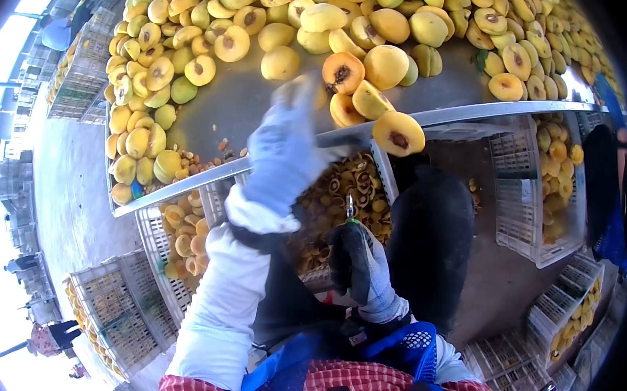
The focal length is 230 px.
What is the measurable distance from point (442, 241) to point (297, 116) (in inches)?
9.55

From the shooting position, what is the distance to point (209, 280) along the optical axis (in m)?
0.238

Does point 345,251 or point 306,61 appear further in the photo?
point 306,61

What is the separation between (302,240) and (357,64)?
0.473m

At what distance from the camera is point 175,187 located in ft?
1.212

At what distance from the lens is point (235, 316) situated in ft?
0.763

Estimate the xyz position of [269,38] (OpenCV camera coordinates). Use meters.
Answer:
(-0.077, -0.300, 0.344)

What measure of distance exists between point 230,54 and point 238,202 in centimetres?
32.9

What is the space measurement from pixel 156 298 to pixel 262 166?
40.78 inches

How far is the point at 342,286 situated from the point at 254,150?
0.204m

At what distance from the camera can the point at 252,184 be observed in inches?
9.63

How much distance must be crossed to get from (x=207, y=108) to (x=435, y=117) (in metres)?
0.422

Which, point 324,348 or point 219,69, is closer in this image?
point 324,348

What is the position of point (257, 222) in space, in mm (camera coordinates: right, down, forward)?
(-55, 27, 217)

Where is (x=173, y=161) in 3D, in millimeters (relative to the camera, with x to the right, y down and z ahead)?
(-284, -73, 394)

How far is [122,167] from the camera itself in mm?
367

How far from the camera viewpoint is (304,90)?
239 millimetres

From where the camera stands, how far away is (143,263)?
0.812 m

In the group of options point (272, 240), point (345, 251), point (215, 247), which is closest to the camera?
point (215, 247)

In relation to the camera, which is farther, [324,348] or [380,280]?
[324,348]

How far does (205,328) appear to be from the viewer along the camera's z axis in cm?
21.4

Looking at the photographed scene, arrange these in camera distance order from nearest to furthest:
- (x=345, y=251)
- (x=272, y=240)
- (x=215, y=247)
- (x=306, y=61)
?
1. (x=215, y=247)
2. (x=345, y=251)
3. (x=306, y=61)
4. (x=272, y=240)

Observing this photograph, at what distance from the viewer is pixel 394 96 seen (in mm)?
343
